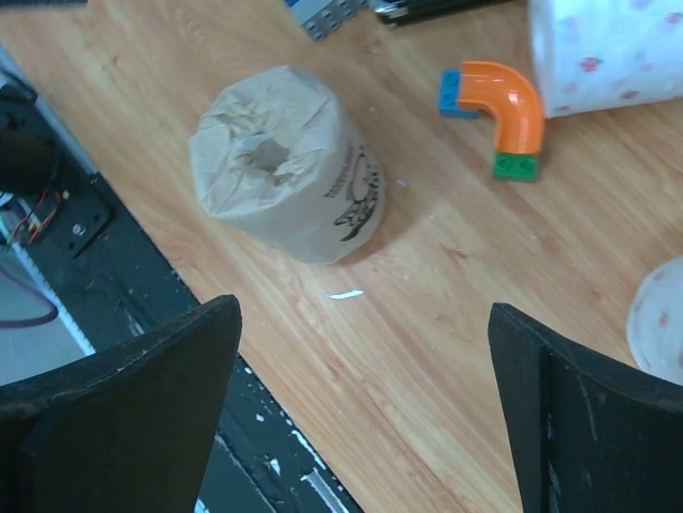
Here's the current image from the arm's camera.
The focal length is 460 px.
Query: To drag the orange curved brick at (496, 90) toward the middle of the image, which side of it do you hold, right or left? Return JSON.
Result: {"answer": "left"}
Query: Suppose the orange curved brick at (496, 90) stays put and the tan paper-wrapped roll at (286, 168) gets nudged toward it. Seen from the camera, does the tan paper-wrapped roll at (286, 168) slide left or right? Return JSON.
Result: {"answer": "right"}
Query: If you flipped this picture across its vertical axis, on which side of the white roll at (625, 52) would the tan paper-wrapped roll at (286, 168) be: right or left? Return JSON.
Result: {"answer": "right"}
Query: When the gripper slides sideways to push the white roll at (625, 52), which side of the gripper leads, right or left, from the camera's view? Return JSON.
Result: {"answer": "right"}
